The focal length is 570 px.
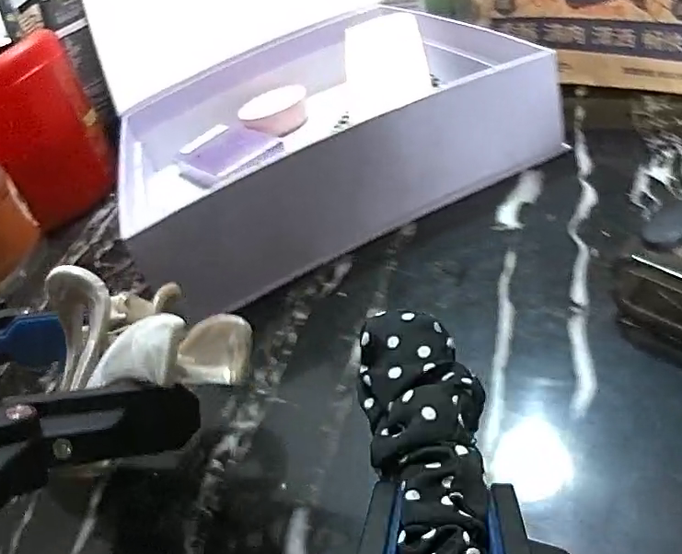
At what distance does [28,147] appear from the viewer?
15.21 inches

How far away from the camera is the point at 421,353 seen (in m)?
0.135

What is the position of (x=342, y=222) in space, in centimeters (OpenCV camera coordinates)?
(0.1, -2.5, 26.1)

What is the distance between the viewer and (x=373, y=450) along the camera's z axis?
0.382 feet

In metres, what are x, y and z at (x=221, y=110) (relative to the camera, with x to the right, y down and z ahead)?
(-0.096, -0.130, 0.427)

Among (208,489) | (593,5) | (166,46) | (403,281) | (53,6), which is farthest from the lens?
(53,6)

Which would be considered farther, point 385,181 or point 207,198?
point 385,181

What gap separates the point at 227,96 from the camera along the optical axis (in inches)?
16.67

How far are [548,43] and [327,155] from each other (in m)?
0.190

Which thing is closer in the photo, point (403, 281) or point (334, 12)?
point (403, 281)

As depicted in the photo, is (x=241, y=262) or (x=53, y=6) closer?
(x=241, y=262)

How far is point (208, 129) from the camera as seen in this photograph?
430 mm

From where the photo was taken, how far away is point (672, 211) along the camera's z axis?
0.567 ft

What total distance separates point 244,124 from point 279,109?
0.095ft

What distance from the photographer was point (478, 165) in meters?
0.270

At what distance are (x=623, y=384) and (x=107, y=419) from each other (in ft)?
0.510

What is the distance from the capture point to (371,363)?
0.140 metres

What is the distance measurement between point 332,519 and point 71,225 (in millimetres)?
363

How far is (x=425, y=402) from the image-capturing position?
120 mm

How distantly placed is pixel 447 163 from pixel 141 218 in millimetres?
162

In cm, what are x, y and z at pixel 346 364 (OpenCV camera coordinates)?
(0.2, 3.3, 21.4)

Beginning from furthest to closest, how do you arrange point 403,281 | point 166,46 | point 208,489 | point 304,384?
point 166,46, point 403,281, point 304,384, point 208,489

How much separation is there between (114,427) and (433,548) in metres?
0.080
